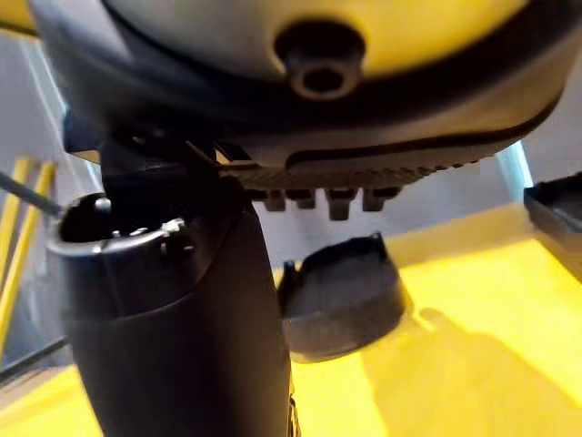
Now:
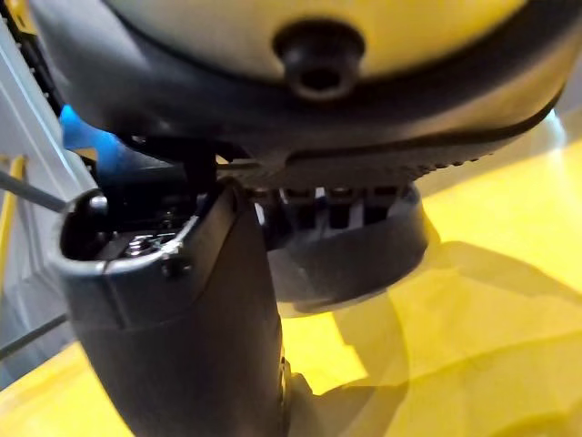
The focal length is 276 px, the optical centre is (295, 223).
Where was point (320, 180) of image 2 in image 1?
on the gripper
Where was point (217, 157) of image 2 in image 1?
on the gripper
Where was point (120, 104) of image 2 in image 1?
on the gripper
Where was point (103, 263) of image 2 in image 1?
on the gripper
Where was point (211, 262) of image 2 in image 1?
on the gripper
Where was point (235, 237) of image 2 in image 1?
on the gripper
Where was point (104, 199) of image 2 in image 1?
on the gripper
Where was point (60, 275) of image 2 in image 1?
on the gripper
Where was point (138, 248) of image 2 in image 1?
on the gripper
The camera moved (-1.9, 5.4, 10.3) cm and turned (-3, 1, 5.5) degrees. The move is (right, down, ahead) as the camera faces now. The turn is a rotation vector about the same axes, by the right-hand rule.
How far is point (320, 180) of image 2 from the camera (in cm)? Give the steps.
In image 1: it moves with the camera, so can't triangulate
Depth by eye ≈ 7.3 cm
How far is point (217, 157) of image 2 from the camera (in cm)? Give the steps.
In image 1: it moves with the camera, so can't triangulate
Depth by eye ≈ 6.5 cm
